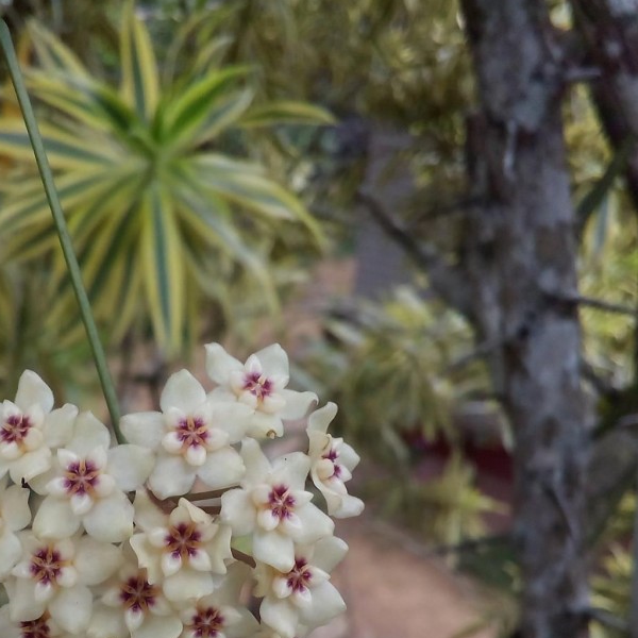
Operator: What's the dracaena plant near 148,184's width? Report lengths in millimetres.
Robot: 380 millimetres
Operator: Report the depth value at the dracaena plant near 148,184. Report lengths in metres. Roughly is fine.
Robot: 1.34 metres
